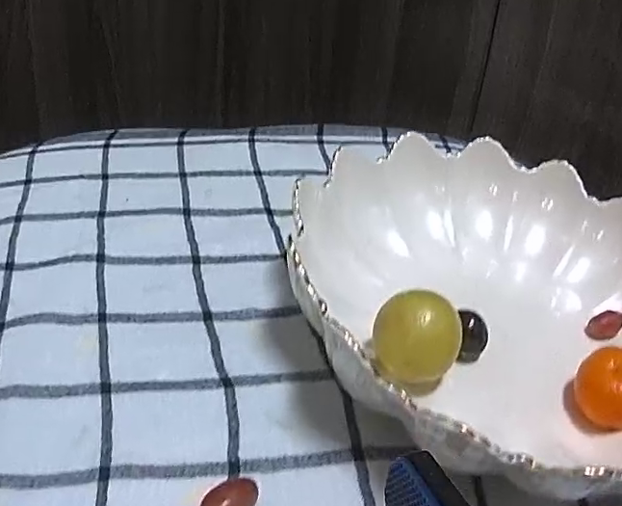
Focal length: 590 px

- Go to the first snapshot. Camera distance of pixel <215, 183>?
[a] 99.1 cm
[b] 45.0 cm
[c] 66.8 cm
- [b] 45.0 cm
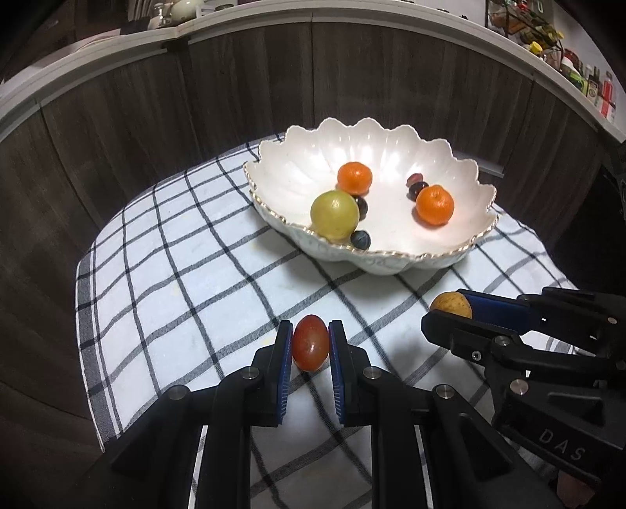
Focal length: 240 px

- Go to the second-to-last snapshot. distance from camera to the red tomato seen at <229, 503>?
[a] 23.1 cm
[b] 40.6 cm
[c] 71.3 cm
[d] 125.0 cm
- [a] 23.1 cm
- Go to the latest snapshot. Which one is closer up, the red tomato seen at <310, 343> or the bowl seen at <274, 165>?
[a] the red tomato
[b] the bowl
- [a] the red tomato
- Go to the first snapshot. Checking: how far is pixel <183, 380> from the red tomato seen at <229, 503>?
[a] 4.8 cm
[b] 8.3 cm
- [b] 8.3 cm
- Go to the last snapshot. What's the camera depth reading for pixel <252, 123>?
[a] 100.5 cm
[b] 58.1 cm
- [b] 58.1 cm
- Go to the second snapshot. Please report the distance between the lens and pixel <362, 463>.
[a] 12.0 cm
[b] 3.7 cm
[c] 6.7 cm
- [a] 12.0 cm
